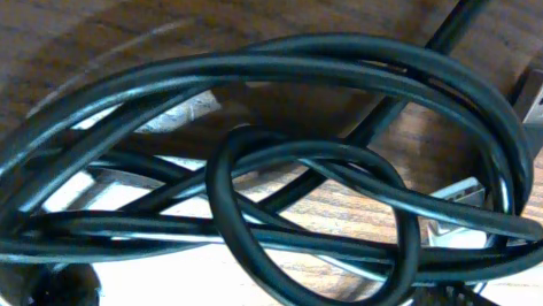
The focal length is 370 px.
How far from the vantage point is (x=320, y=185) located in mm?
96

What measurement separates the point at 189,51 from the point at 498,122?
0.07 m

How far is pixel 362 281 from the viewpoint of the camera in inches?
4.94

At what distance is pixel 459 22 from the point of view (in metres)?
0.08

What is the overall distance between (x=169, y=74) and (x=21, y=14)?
0.02 meters

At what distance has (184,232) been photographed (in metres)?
0.07

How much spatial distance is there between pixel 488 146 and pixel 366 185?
0.03 metres

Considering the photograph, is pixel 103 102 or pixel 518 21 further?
pixel 518 21

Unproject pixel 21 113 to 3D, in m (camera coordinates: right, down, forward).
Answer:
(-0.044, -0.007, 0.064)

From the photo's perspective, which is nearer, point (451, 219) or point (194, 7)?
point (194, 7)

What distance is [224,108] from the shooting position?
7.8cm

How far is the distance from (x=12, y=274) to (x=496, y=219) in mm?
112

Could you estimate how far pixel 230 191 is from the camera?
69 millimetres

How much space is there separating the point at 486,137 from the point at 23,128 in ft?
0.32

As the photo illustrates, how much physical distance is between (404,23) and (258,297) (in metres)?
0.09

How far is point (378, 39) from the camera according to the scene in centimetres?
7.1

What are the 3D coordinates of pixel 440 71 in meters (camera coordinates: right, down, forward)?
(0.034, -0.016, 0.077)

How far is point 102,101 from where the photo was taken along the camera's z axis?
2.43 inches

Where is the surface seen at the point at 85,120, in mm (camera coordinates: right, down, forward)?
(-35, -6, 68)

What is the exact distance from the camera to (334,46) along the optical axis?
0.228ft
